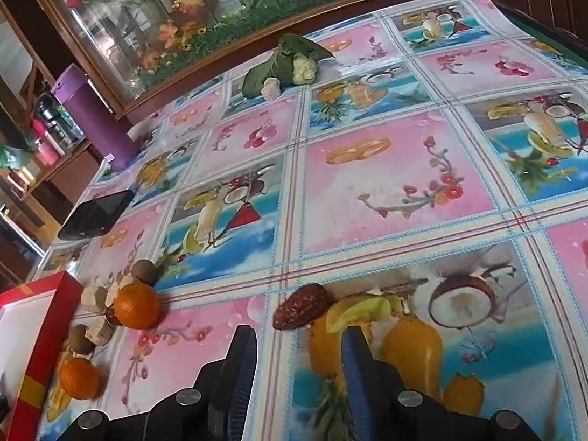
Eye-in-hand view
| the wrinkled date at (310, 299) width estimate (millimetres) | 18 |
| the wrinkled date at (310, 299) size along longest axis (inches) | 1.3 |
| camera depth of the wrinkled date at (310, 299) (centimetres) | 16.5 |
